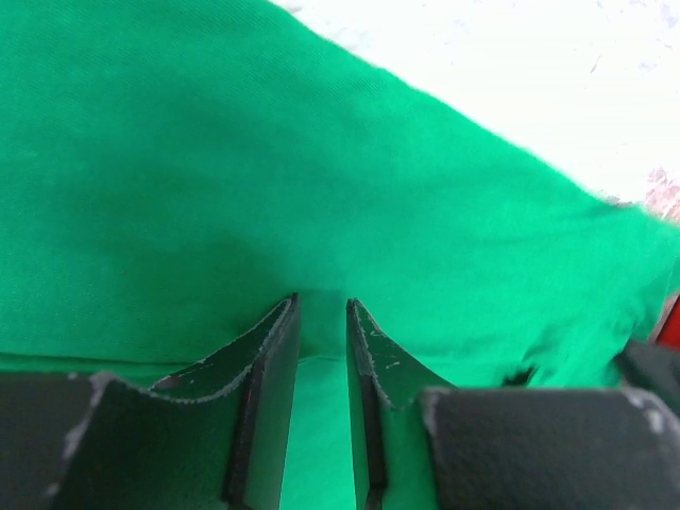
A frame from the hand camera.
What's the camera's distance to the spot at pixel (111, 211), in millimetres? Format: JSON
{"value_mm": 109}

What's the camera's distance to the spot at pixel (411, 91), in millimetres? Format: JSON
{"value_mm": 153}

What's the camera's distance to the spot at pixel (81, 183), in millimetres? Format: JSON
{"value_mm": 103}

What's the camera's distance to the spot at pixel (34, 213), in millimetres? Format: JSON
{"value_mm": 99}

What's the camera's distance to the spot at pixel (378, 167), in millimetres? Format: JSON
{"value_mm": 155}

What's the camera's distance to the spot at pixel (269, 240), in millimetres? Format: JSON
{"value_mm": 138}

